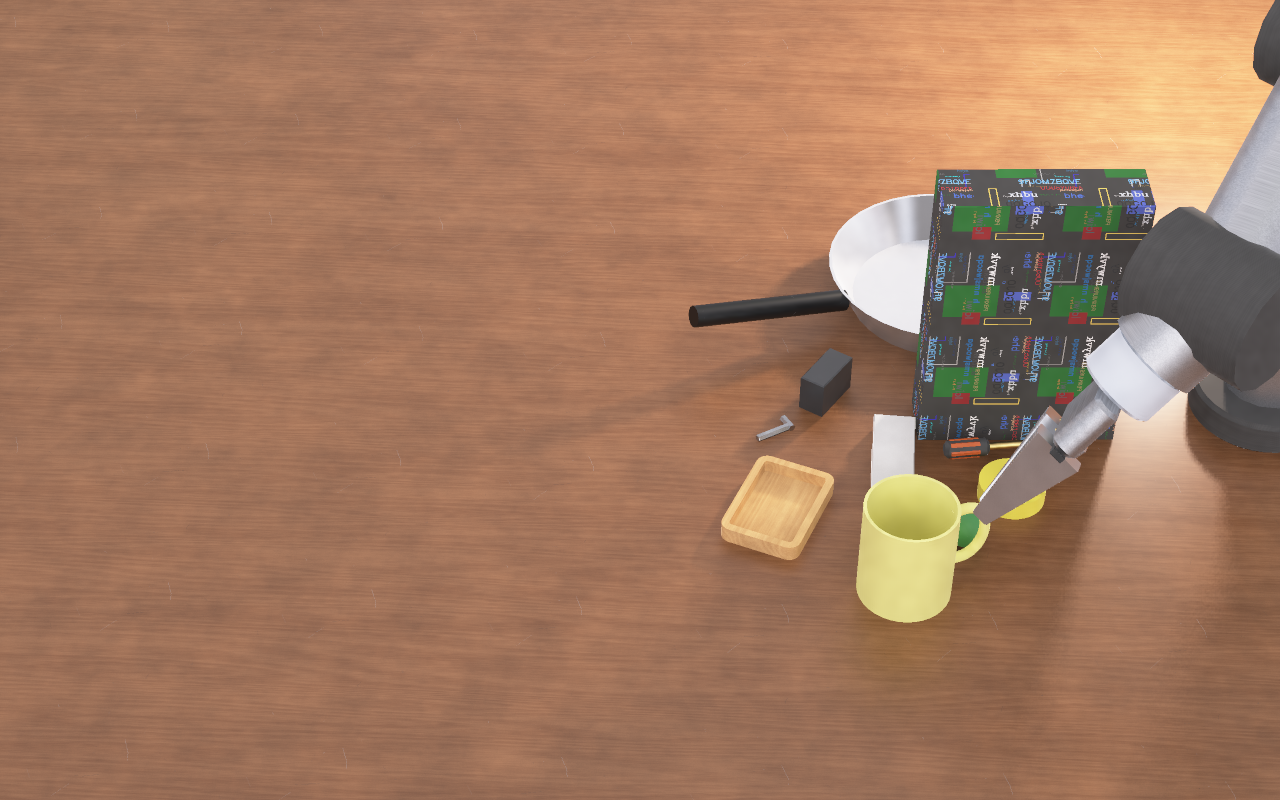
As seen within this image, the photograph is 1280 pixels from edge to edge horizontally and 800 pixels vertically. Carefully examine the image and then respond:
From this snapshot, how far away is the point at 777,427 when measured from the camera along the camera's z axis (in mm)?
2284

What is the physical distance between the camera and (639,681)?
2.047m

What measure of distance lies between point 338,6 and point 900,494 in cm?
111.9

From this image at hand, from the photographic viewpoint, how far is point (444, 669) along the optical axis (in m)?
2.056

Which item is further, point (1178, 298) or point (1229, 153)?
point (1229, 153)

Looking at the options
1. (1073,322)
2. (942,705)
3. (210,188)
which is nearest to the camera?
(942,705)

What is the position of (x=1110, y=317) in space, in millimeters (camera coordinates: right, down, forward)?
(438, -77, 2178)

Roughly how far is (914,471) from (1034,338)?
0.173 metres

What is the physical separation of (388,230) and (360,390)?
0.261 meters

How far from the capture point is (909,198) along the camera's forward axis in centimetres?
250.1

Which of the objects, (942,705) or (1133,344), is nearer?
(1133,344)

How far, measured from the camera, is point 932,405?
7.380 feet

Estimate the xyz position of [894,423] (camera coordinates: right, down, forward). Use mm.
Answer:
(247, 23, 2267)

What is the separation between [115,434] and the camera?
2283mm

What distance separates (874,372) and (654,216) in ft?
1.113

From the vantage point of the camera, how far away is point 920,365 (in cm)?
225.4

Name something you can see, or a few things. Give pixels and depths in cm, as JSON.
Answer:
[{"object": "hex key", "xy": [776, 430], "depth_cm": 228.1}, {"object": "block", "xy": [892, 446], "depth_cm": 224.3}]

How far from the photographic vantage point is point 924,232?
2.510 metres
